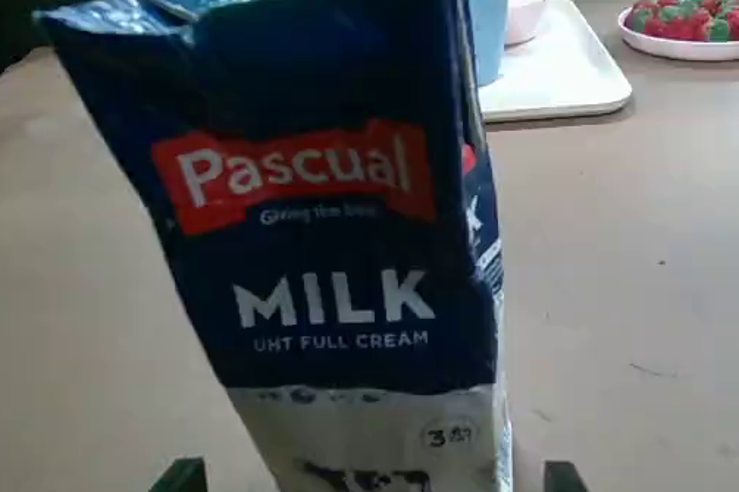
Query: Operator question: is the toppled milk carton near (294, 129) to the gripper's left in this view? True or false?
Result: True
